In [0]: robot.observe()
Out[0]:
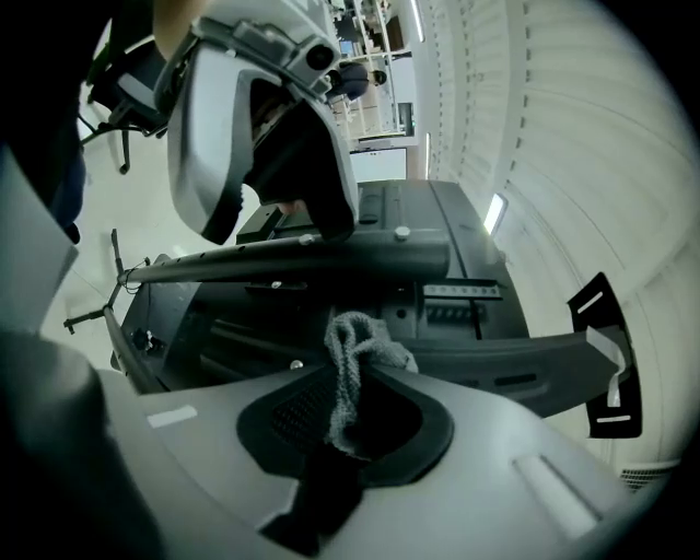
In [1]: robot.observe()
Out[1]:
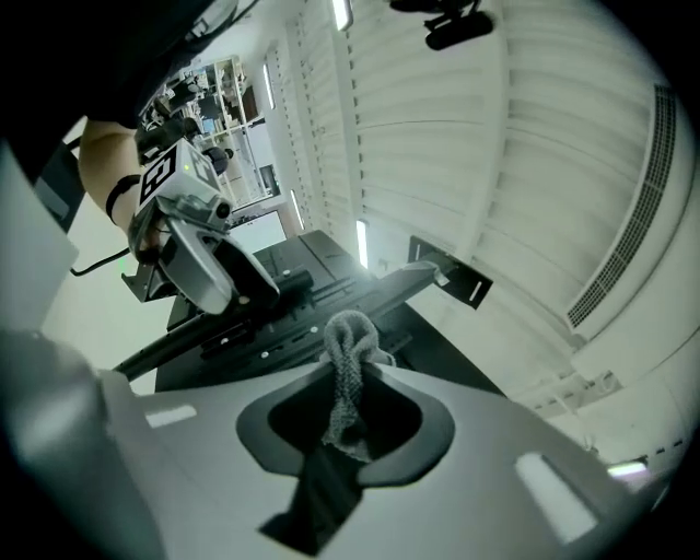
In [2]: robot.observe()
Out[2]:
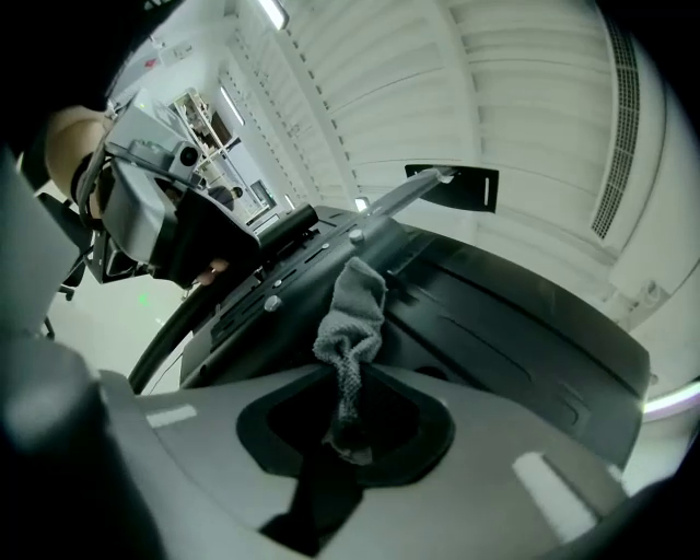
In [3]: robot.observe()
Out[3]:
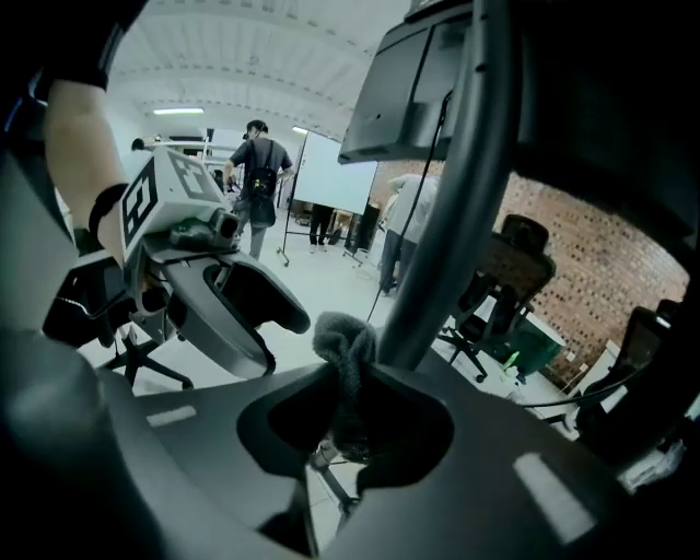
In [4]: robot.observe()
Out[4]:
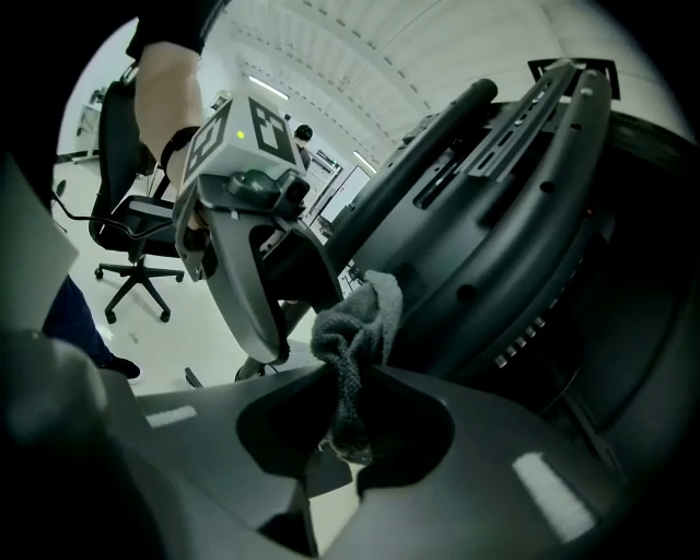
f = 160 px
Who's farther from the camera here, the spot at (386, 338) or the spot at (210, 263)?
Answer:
The spot at (386, 338).
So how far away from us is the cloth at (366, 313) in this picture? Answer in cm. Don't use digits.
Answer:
Twelve centimetres.
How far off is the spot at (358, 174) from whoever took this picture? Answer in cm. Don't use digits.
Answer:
Two hundred eleven centimetres.
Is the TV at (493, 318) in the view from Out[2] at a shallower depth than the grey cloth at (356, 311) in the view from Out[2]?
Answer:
No.
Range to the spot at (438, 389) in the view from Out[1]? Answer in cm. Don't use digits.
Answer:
Six centimetres.
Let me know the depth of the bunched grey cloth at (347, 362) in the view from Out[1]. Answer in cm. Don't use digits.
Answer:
Ten centimetres.
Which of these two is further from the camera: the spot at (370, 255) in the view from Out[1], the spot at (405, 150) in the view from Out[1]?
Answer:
The spot at (370, 255) in the view from Out[1].
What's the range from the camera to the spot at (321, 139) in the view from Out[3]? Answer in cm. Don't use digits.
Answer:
One hundred seventy-one centimetres.
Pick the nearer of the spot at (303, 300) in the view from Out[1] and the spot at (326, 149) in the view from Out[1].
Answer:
The spot at (303, 300) in the view from Out[1].
